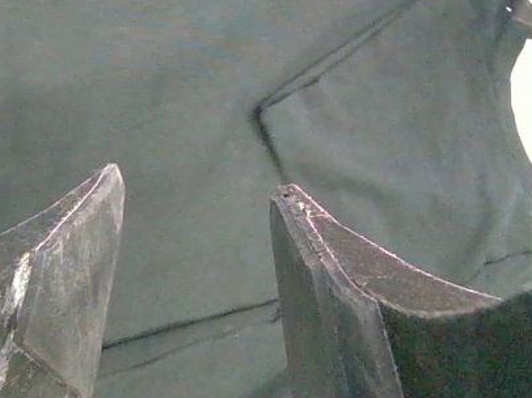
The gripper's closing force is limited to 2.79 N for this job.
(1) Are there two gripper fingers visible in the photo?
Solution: Yes, two gripper fingers are visible.
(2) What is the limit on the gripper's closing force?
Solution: The gripper's closing force is limited to 2.79 N.
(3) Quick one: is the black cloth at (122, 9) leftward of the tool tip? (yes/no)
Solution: Yes
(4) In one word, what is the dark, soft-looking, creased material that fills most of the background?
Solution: Cloth
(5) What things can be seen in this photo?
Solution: The photo shows two dark gripper fingers, a dark grey-green cloth with seams or folds, and a bit of something white at the right edge.
